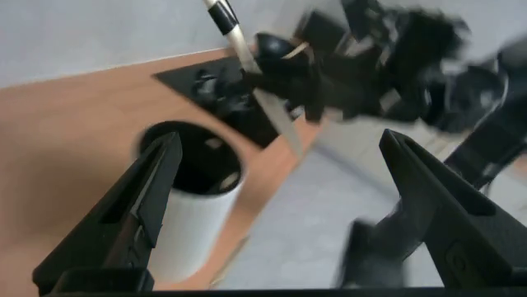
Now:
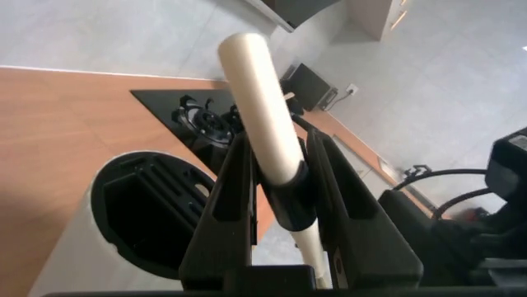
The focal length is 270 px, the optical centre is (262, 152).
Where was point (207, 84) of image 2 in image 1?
[219, 53]
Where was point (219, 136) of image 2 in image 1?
[237, 99]
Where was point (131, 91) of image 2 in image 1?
[152, 76]
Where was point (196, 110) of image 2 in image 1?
[212, 81]
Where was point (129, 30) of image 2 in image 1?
[139, 20]
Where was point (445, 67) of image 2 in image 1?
out of view
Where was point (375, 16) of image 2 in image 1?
out of view
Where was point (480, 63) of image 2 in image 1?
out of view
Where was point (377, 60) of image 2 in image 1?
out of view
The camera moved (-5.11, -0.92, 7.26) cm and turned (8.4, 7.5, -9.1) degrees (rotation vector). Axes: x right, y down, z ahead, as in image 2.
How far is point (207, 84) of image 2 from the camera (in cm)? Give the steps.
In image 1: (219, 53)
Lens distortion: small
Corrected for the turn = (219, 53) rotated by (-8.4, -7.5, 9.1) degrees = (198, 86)
Disparity in x = 198 - 207 = -9 px, too small to triangulate
Depth ≈ 97.3 cm
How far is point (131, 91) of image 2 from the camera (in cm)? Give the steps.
In image 1: (152, 76)
Lens distortion: small
Corrected for the turn = (152, 76) rotated by (-8.4, -7.5, 9.1) degrees = (124, 94)
Disparity in x = 124 - 131 = -7 px, too small to triangulate
Depth ≈ 66.6 cm
